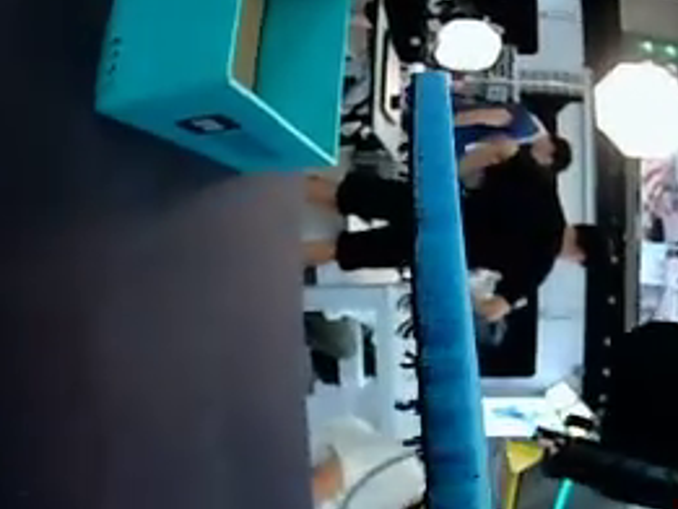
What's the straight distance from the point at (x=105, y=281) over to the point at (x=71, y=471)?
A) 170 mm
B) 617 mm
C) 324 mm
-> A
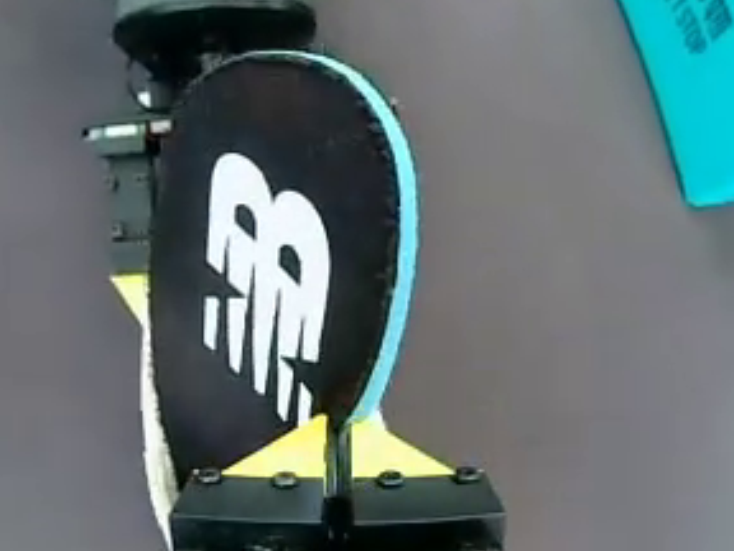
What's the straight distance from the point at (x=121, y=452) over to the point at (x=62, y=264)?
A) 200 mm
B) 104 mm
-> B
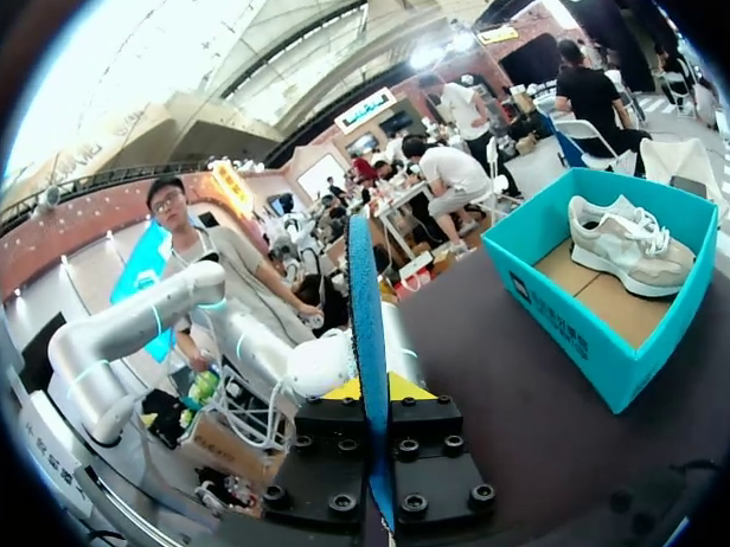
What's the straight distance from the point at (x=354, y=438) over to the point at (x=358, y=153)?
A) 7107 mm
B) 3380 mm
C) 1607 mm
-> A
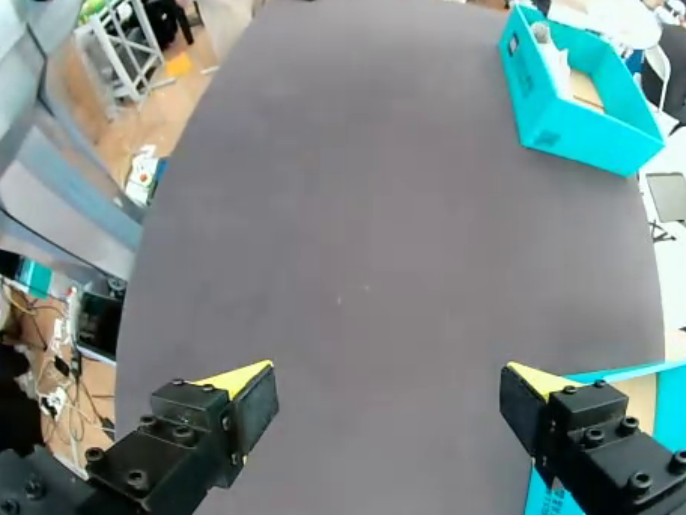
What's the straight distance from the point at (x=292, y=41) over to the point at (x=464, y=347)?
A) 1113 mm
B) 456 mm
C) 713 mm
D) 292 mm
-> C
